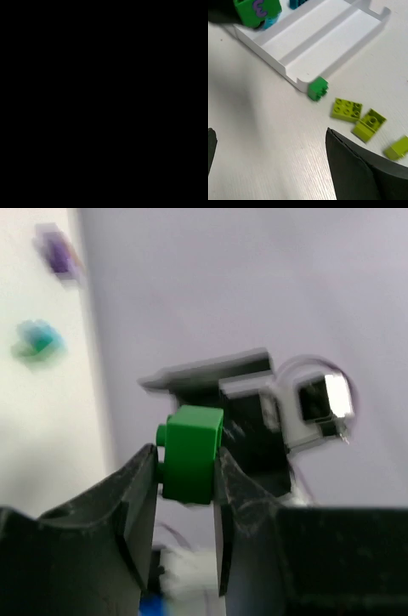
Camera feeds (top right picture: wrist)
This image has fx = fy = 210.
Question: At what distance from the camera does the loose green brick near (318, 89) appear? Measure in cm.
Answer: 36.0cm, roughly.

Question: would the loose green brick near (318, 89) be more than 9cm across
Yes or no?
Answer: No

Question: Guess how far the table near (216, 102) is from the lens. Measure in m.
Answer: About 0.403m from the camera.

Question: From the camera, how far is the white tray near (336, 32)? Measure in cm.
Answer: Roughly 45.5cm.

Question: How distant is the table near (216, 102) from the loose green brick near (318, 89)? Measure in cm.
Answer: It comes to 19.9cm.

